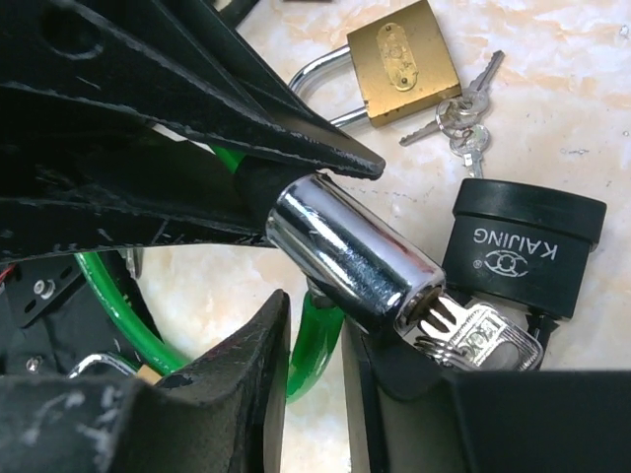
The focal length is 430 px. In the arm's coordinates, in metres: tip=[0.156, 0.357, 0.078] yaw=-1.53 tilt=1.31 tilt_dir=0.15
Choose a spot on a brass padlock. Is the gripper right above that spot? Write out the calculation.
Brass padlock: pixel (395, 49)
Spot straight below the gripper: (372, 334)
Offset right in the picture ≈ 0.027 m
Offset up in the picture ≈ 0.149 m
Picture right, in the arm's axes = (cos(yaw), sin(yaw)) = (cos(-1.53), sin(-1.53)) = (0.041, -0.999)
Picture up, in the arm's axes = (-sin(yaw), cos(yaw)) = (0.999, 0.041)
Move = offset right * picture right + offset up * picture up = 0.027 * (0.041, -0.999) + 0.149 * (0.999, 0.041) = (0.150, -0.021) m
New position = tip + move = (0.156, 0.357) + (0.150, -0.021) = (0.306, 0.336) m
Distance to move = sqrt(0.150^2 + (-0.021)^2) = 0.151 m
Lined up (within 0.02 m)? 0.151 >= 0.02, so no
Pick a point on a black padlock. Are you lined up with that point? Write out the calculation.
Black padlock: pixel (525, 231)
Spot straight below the gripper: (372, 334)
Offset right in the picture ≈ 0.072 m
Offset up in the picture ≈ 0.029 m
Picture right, in the arm's axes = (cos(yaw), sin(yaw)) = (cos(-1.53), sin(-1.53)) = (0.041, -0.999)
Picture up, in the arm's axes = (-sin(yaw), cos(yaw)) = (0.999, 0.041)
Move = offset right * picture right + offset up * picture up = 0.072 * (0.041, -0.999) + 0.029 * (0.999, 0.041) = (0.032, -0.071) m
New position = tip + move = (0.156, 0.357) + (0.032, -0.071) = (0.188, 0.286) m
Distance to move = sqrt(0.032^2 + (-0.071)^2) = 0.078 m
Lined up (within 0.02 m)? 0.078 >= 0.02, so no
